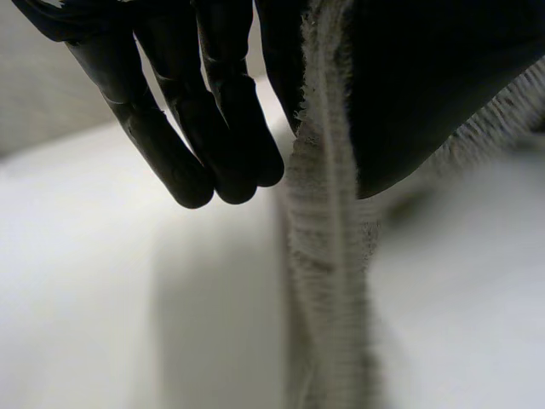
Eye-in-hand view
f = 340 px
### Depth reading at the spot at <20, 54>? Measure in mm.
From the lens, the spot at <20, 54> is about 509mm away.

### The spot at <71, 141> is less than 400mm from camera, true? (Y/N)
N.

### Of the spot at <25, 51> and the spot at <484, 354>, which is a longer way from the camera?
When the spot at <25, 51> and the spot at <484, 354> are compared by camera distance, the farther is the spot at <25, 51>.

